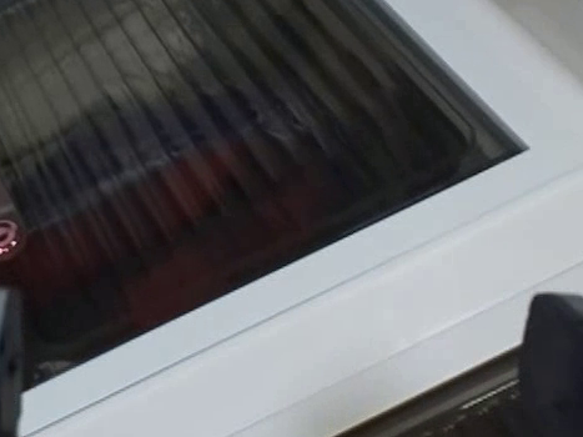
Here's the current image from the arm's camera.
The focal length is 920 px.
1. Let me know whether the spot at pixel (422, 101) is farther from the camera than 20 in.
no
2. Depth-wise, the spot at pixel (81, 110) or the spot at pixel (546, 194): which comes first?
the spot at pixel (546, 194)
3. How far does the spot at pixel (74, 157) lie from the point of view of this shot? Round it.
14 in
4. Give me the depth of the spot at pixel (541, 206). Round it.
12 in
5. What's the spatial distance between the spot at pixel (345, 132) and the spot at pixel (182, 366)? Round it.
4 in
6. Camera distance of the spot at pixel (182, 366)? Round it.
12 in
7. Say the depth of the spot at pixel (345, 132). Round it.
14 in
